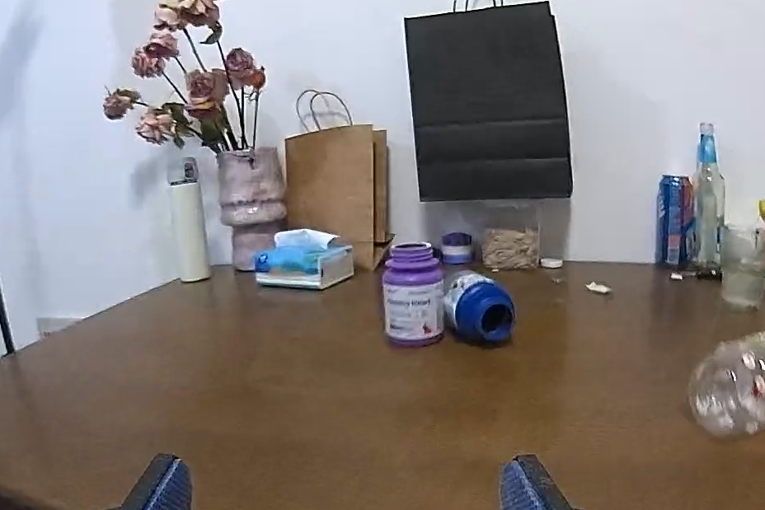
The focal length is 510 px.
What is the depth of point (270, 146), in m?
0.99
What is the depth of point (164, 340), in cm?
59.8
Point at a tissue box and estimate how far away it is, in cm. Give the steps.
Location: (305, 258)
Edges: (254, 259), (353, 259)
Apparent size = 353 - 254 = 99 px
True size: about 16.1 cm
Distance = focal length * true size / apparent size = 510 * 16.1 / 99 = 82.9 cm
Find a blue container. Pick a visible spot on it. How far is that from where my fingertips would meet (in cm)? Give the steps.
Where the fingertips would meet: at (350, 462), depth: about 12.9 cm
Blue container: at (482, 306), depth: about 47.4 cm
Forward = object depth - fingertip depth = 47.4 - 12.9 = 34.5 cm
Right of the fingertips: about 13.0 cm
Down from the fingertips: about -5.3 cm
Straight-line distance = sqrt(forward^2 + right^2 + down^2) = sqrt(34.5^2 + 13.0^2 + (-5.3)^2) = 37.2 cm
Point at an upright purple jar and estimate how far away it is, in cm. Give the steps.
Location: (414, 295)
Edges: (411, 241), (413, 347)
Apparent size = sqrt((413 - 411)^2 + (347 - 241)^2) = 106 px
True size: about 10.7 cm
Distance = focal length * true size / apparent size = 510 * 10.7 / 106 = 51.5 cm
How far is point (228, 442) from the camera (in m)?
0.36
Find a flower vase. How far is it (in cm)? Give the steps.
Location: (253, 208)
Edges: (221, 210), (285, 207)
Apparent size = sqrt((285 - 221)^2 + (210 - 207)^2) = 64 px
True size: about 12.4 cm
Distance = focal length * true size / apparent size = 510 * 12.4 / 64 = 98.8 cm
